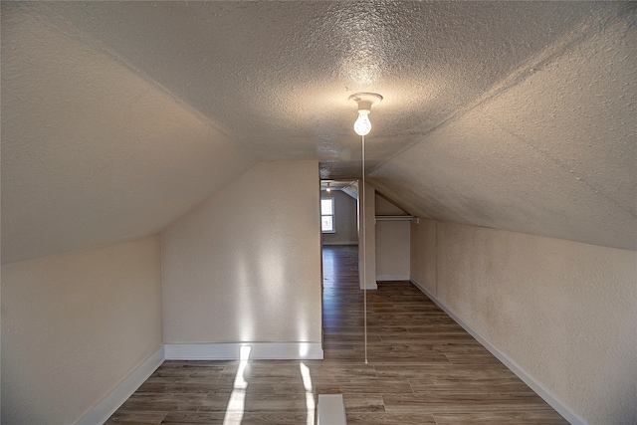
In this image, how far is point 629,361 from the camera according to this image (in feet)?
5.45

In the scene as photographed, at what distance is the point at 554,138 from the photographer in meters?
1.14

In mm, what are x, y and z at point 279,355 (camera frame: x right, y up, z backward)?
(-377, -1374, -2936)

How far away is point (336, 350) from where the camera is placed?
3066 mm

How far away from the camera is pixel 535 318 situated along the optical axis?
2355 mm

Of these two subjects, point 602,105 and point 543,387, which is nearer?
point 602,105

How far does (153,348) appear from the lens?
279cm

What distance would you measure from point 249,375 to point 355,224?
795cm

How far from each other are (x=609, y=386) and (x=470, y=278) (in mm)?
1697

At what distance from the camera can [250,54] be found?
0.89m

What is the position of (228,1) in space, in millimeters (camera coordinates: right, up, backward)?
(-197, 460, -668)

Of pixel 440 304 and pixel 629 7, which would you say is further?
pixel 440 304

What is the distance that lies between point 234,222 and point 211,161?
96 cm

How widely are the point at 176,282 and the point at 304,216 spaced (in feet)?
4.51

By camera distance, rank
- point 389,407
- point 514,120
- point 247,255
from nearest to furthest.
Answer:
1. point 514,120
2. point 389,407
3. point 247,255

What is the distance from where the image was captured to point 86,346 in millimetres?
1991

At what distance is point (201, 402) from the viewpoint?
7.59 ft

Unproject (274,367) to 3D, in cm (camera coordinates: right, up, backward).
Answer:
(-40, -142, -279)

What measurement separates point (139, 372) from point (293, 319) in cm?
134

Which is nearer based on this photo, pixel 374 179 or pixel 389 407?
pixel 389 407

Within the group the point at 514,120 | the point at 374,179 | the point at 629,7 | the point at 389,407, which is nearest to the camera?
the point at 629,7

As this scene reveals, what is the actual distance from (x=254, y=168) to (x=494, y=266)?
2.47 m

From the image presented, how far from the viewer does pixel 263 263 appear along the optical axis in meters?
2.93
